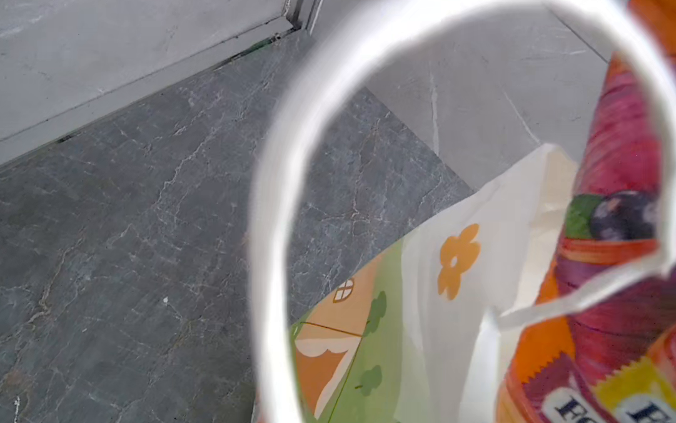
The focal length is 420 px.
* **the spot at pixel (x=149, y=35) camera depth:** 44 cm.
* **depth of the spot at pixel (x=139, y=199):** 37 cm.
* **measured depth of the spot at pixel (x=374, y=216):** 47 cm.
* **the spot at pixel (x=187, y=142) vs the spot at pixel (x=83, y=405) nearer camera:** The spot at pixel (x=83, y=405).
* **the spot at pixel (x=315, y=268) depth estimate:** 41 cm.
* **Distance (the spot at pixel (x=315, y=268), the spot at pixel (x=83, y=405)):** 21 cm.
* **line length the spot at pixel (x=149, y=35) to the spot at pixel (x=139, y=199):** 17 cm.
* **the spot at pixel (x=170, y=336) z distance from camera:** 32 cm.
